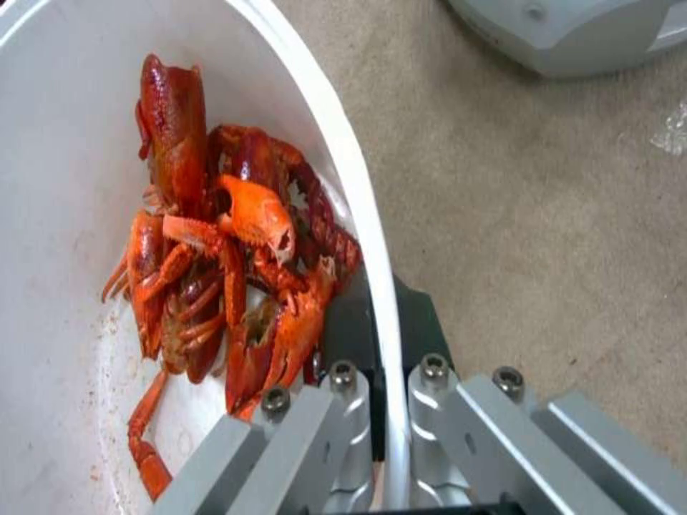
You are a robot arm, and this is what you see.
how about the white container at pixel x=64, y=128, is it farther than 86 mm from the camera yes
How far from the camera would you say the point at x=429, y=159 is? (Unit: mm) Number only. 720
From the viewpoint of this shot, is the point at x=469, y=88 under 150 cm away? yes
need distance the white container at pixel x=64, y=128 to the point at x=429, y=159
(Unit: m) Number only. 0.641
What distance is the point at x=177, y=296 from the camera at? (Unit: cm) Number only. 16.7
